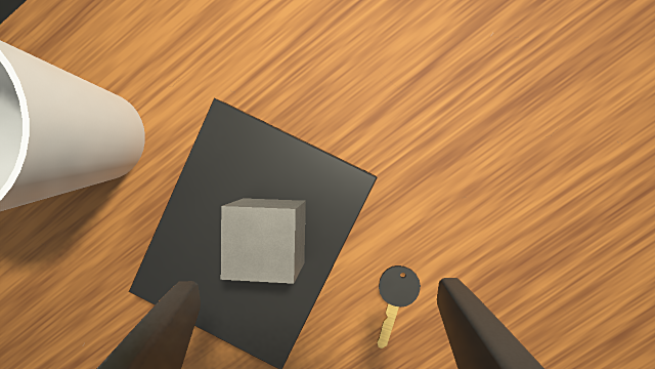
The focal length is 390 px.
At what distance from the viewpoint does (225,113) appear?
0.25 meters

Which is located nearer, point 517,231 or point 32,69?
point 32,69

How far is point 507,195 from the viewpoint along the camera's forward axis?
25.9 cm

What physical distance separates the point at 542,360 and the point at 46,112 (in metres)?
0.33

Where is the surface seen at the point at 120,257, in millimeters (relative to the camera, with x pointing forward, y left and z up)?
(285, 152, -54)

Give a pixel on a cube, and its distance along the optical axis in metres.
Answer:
[262,240], 0.208 metres

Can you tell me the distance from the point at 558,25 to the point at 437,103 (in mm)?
89

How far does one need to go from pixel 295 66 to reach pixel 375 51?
5.5 cm

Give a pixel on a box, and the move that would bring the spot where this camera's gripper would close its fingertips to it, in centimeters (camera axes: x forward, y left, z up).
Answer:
(251, 171), offset (10.6, 4.6, 4.7)

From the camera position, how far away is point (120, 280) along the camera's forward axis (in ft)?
0.94

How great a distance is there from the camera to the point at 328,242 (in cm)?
24.7

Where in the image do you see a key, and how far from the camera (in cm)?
[396, 296], 26.6 cm

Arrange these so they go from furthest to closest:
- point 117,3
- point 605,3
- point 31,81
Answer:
point 117,3 → point 605,3 → point 31,81

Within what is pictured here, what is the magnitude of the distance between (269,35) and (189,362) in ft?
0.79

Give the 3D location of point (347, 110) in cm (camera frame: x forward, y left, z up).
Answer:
(26.4, -1.4, 5.0)

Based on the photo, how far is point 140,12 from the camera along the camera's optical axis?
10.67 inches

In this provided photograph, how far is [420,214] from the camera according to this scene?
0.27 m

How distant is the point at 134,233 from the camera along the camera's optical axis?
28.3cm

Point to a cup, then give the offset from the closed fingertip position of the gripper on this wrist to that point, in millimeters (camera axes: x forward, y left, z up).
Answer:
[59, 131], offset (42, 124, 64)

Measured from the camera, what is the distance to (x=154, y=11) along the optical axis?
0.27 m
